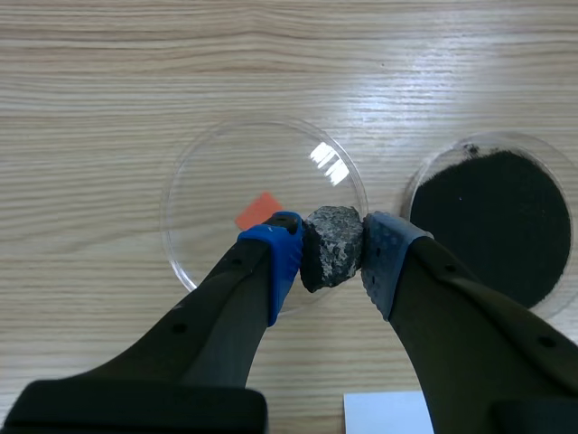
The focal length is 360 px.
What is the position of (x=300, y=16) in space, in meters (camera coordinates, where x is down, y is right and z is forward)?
(-0.107, 0.004, 0.183)

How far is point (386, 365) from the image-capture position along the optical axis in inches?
6.63

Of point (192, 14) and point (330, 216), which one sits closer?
point (330, 216)

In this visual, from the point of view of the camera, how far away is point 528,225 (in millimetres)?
171

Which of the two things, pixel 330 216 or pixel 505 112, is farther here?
pixel 505 112

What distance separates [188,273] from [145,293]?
0.071 feet

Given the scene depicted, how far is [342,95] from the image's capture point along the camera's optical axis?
180 millimetres

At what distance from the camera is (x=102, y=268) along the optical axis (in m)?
0.17

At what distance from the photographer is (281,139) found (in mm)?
175

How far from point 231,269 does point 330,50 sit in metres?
0.14

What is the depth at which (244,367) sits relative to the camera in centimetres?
10.5

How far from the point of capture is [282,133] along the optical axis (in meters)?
0.18

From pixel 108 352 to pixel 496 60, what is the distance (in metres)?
0.24

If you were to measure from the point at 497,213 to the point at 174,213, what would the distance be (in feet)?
0.51

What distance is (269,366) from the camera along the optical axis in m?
0.17

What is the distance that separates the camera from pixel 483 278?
0.549ft

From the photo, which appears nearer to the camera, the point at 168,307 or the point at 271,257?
the point at 271,257

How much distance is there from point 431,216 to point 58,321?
0.18m

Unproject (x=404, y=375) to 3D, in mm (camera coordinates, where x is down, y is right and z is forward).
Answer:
(72, 53, 168)

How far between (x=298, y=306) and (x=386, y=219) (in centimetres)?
6.3

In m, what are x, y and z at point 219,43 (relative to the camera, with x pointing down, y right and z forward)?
(-0.091, -0.037, 0.179)
